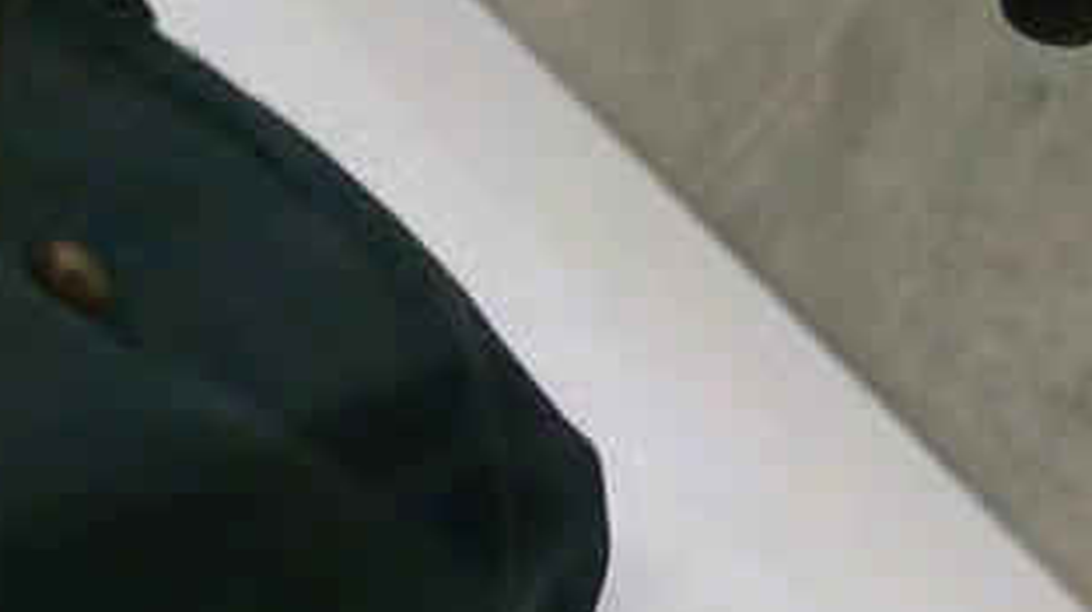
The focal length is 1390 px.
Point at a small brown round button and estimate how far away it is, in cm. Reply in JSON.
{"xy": [61, 264], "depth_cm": 21.0}
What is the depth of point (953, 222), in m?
0.634
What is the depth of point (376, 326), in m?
0.244
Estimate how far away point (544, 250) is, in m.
0.542
